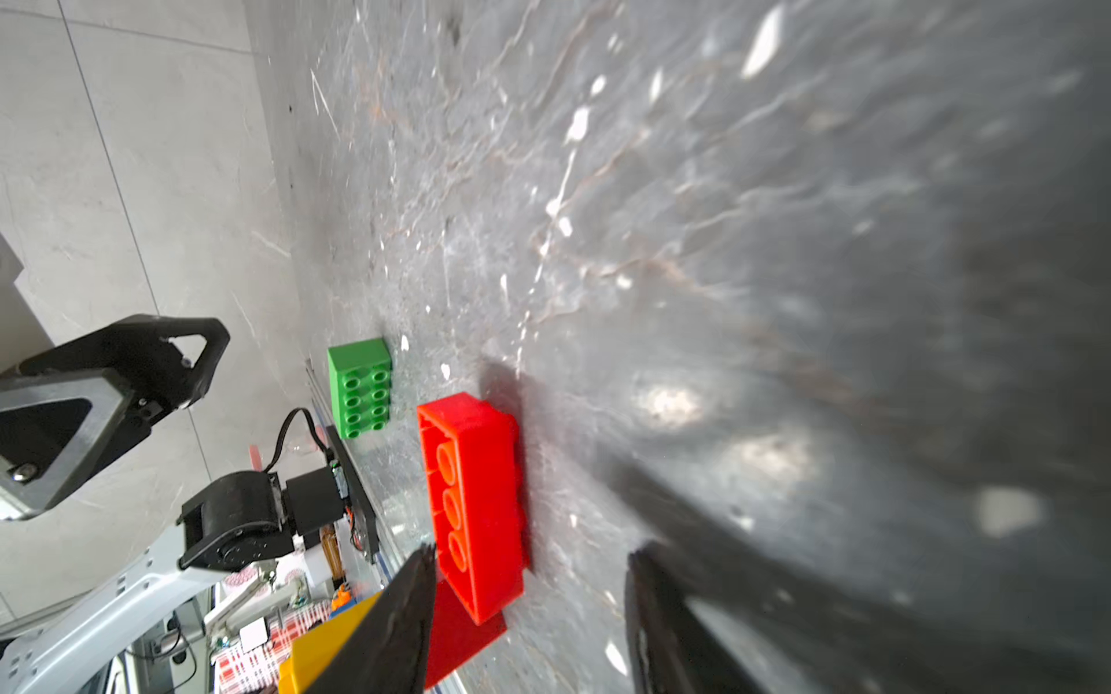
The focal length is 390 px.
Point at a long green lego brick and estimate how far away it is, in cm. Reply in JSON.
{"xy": [360, 367], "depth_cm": 23.1}
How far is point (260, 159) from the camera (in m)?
0.589
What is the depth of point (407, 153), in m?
0.159
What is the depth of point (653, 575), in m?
0.083
